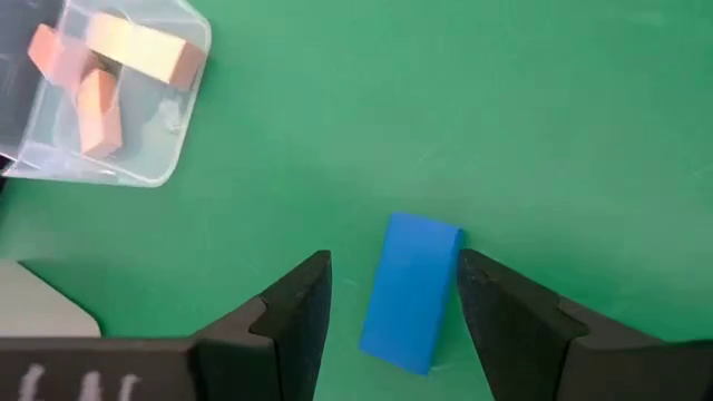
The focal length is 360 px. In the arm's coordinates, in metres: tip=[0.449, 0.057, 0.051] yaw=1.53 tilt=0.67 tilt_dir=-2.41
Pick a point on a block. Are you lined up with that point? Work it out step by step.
Block: pixel (421, 243)
Spot straight below the gripper: (433, 257)
Gap right in the image ≈ -0.005 m
Gap up in the image ≈ 0.006 m
Image right, in the arm's axes = (cos(yaw), sin(yaw)) = (cos(1.53), sin(1.53)) = (0.041, 0.999)
Image up, in the arm's axes = (-sin(yaw), cos(yaw)) = (-0.999, 0.041)
Move = gap right × image right + gap up × image up = -0.005 × (0.041, 0.999) + 0.006 × (-0.999, 0.041) = (-0.006, -0.005) m
Goal = tip + move = (0.449, 0.057) + (-0.006, -0.005) = (0.443, 0.052) m
Length of the move = √((-0.006)² + (-0.005)²) = 0.008 m
Lined up (within 0.02 m)? 0.008 < 0.02, so yes
